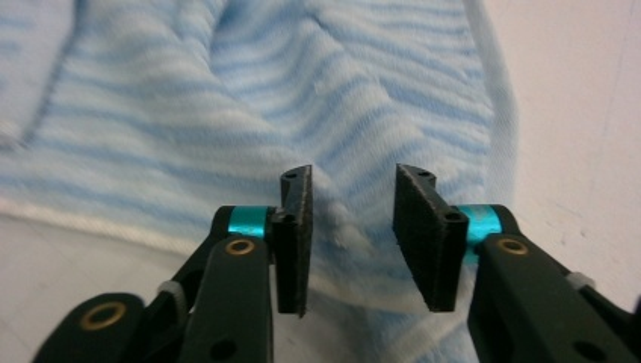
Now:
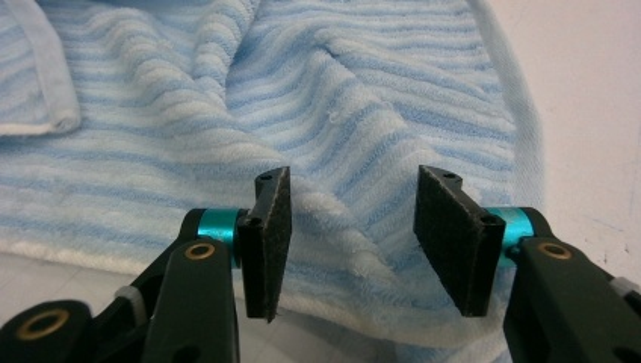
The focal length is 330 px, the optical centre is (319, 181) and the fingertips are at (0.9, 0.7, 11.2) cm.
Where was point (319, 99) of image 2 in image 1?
[306, 69]
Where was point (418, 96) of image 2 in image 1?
[403, 74]
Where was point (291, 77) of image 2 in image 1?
[277, 45]
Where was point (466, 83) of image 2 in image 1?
[451, 67]
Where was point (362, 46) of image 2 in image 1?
[352, 19]
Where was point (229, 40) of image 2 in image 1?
[215, 2]
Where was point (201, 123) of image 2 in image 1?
[189, 87]
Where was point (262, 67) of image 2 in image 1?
[248, 32]
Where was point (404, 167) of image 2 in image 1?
[387, 141]
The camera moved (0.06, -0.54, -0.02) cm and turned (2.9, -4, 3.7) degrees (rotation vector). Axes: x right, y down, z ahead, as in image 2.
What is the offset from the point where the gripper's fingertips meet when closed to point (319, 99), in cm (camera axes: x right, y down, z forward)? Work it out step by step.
In image 1: (306, 69)
Lens distortion: small
Corrected for the turn = (306, 69) rotated by (-2.9, 4, -3.7) degrees = (323, 88)
Shift in y = 88 - 99 = -11 px
Pixels from centre = 88 - 181 = -93 px
Depth = (focal length * move down - pixels from centre * move ahead) / shift = (330 * (-0.54) - (-93) * (-0.02)) / (-11) = (-178.2 - 1.86) / (-11) = -180.06 / (-11) = 16.4 cm
Right of the camera = (x - centre x) * depth / focal length = (319 - 319) * 16.4 / 330 = 0.0 cm
Down from the camera = (y - centre y) * depth / focal length = (99 - 181) * 16.4 / 330 = -4.1 cm
Offset = (right, down, depth) - fingertips = (0.0, -4.1, 16.4) - (0.9, 0.7, 11.2) = (-0.9, -4.8, 5.2) cm
Between the fingers? no
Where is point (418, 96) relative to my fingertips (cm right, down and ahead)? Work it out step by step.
In image 1: (403, 74)
Lens distortion: small
Corrected for the turn = (403, 74) rotated by (-2.9, 4, -3.7) degrees = (420, 84)
Shift in y = 84 - 96 = -12 px
Pixels from centre = 84 - 181 = -97 px
Depth = (focal length * move down - pixels from centre * move ahead) / shift = (330 * (-0.54) - (-97) * (-0.02)) / (-12) = (-178.2 - 1.94) / (-12) = -180.14 / (-12) = 15.0 cm
Right of the camera = (x - centre x) * depth / focal length = (418 - 319) * 15.0 / 330 = 4.5 cm
Down from the camera = (y - centre y) * depth / focal length = (96 - 181) * 15.0 / 330 = -3.9 cm
Offset = (right, down, depth) - fingertips = (4.5, -3.9, 15.0) - (0.9, 0.7, 11.2) = (3.6, -4.6, 3.8) cm
Between the fingers? no
